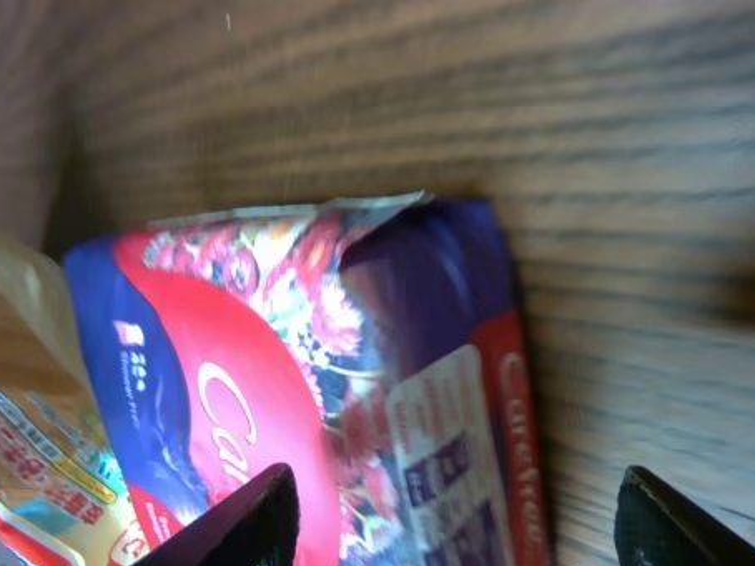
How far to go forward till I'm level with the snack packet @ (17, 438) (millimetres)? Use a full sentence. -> The along-axis distance from the fingertips to the snack packet @ (17, 438) works out to 86 millimetres.
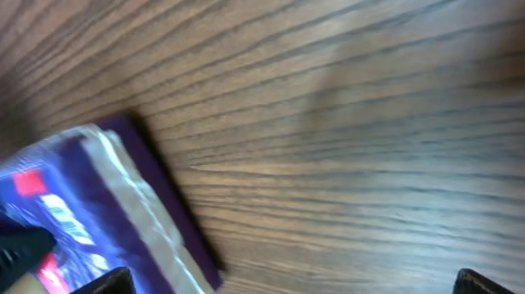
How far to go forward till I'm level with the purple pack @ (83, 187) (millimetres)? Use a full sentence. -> The along-axis distance from the fingertips to the purple pack @ (83, 187) works out to 88 millimetres.
